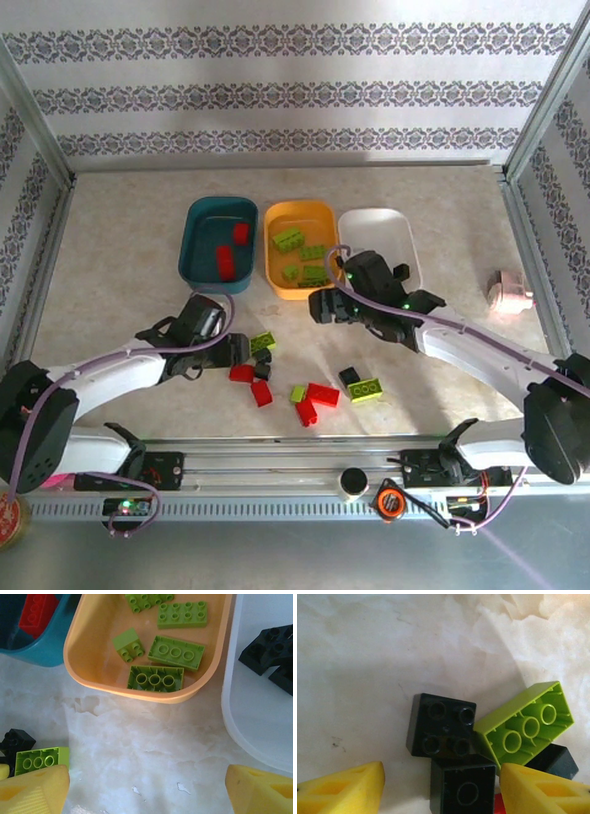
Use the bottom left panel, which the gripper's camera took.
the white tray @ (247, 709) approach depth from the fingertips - 0.11 metres
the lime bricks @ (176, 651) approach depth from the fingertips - 0.16 metres
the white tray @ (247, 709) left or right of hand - right
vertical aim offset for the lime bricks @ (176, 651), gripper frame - up 0.04 metres
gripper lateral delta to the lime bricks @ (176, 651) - right 0.04 metres
